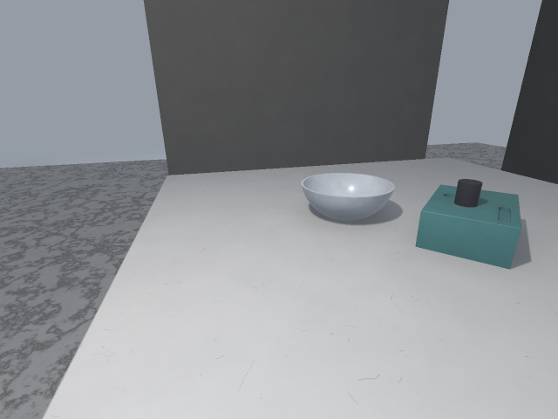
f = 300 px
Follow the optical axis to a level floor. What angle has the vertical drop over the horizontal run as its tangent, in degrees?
20
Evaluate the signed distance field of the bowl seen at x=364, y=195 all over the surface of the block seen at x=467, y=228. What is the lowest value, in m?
0.04
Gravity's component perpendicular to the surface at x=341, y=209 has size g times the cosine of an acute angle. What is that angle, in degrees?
61
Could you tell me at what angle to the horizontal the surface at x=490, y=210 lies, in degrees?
0
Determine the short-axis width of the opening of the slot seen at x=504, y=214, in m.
0.01
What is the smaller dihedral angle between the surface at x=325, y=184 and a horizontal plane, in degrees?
64
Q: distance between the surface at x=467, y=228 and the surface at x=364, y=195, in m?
0.17
